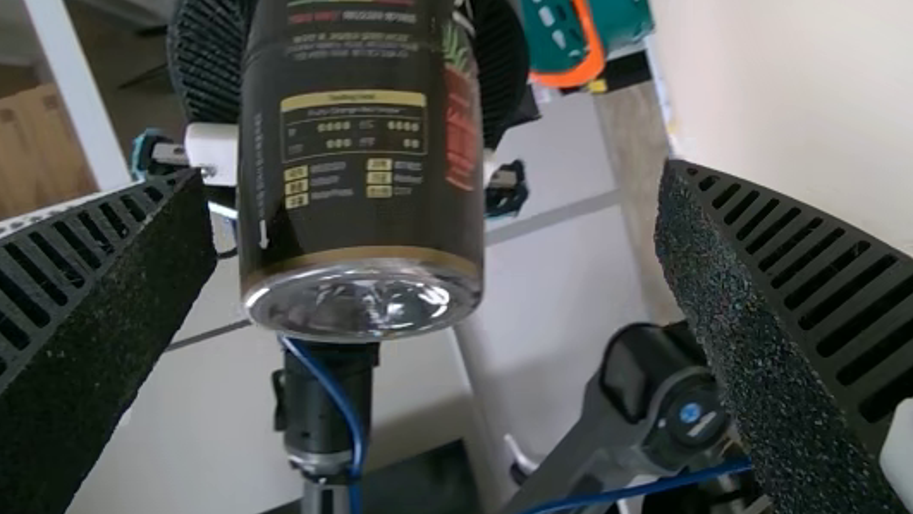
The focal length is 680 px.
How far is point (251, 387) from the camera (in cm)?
258.3
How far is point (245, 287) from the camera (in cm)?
15.7
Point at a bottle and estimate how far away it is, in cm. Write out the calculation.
Pixel: (365, 109)
Edge pixels: (241, 110), (480, 110)
Size in pixels = 480 - 241 = 239 px
Physical size ≈ 6.0 cm
Depth = focal length · physical size / size in pixels = 680 · 6.0 / 239 = 17.1 cm
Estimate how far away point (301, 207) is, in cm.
15.1
